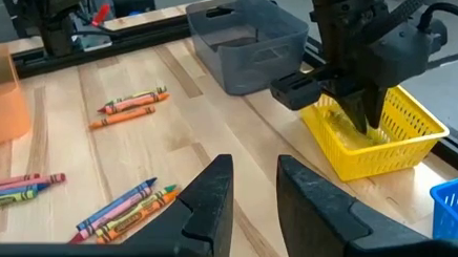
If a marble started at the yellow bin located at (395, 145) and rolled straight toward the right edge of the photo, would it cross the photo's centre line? no
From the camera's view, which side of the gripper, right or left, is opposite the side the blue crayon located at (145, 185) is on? right
